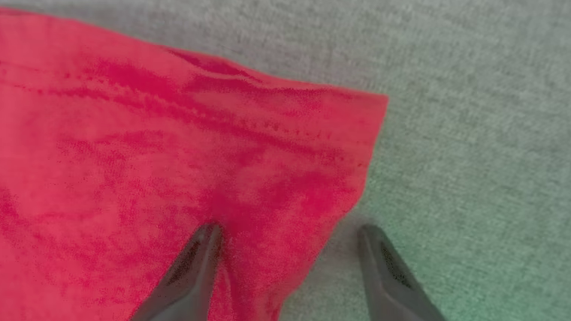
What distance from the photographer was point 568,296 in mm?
84

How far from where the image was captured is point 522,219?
0.282 feet

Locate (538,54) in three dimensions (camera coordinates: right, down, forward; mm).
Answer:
(57, -24, 85)

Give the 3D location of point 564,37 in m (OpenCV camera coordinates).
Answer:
(0.063, -0.028, 0.084)

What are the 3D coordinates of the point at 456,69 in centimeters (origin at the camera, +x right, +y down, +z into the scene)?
(4.0, -2.1, 8.8)

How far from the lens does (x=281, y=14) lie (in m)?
0.09

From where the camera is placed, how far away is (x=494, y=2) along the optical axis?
0.09 m

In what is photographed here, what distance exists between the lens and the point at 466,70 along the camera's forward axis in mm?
88

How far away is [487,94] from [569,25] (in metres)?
0.02

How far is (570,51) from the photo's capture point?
0.08m

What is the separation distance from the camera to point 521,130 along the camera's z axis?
86 mm

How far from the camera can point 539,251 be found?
8.5 cm

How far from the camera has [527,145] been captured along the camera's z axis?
0.09 meters
